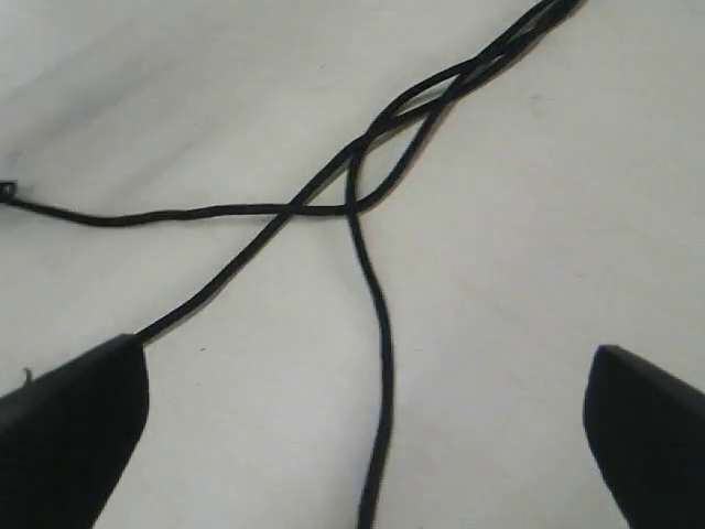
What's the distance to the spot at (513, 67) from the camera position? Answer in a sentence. In camera coordinates, the spot at (513, 67) has a depth of 389 millimeters.
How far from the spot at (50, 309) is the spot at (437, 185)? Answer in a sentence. The spot at (437, 185) and the spot at (50, 309) sit about 240 millimeters from each other.
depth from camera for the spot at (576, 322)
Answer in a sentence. In this image, the depth of the spot at (576, 322) is roughly 294 millimeters.
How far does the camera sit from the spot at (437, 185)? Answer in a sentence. The spot at (437, 185) appears at a camera distance of 342 millimeters.
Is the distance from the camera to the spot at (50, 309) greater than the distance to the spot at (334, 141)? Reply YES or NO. NO
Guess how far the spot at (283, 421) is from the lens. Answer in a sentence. Measured from the camera, the spot at (283, 421) is 276 millimeters away.
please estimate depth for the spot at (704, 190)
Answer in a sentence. From where the picture was taken, the spot at (704, 190) is about 332 millimeters away.
